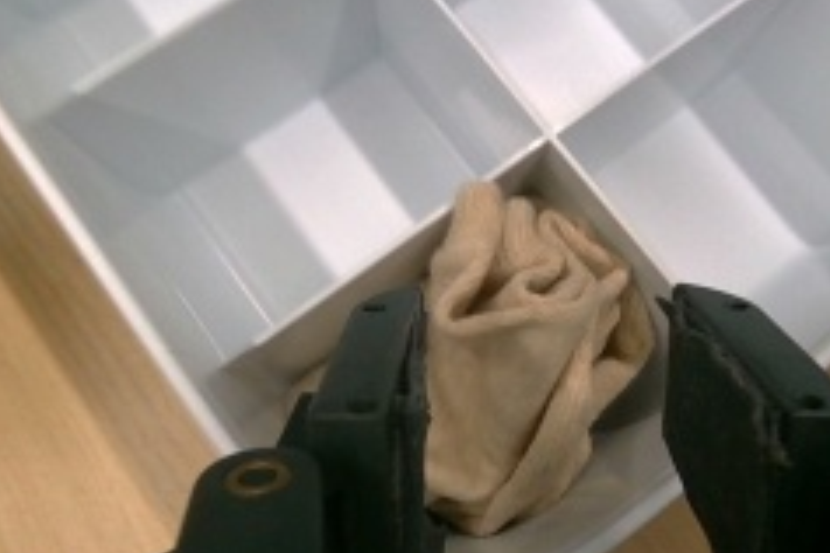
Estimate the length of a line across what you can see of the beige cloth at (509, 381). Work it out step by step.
Actual size ≈ 6.1 cm
Endpoints: (452, 518), (575, 224)
Size in the image = √((575 - 452)² + (518 - 224)²) = 319 px
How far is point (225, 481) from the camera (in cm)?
6.6
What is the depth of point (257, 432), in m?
0.129
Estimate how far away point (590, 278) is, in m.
0.144
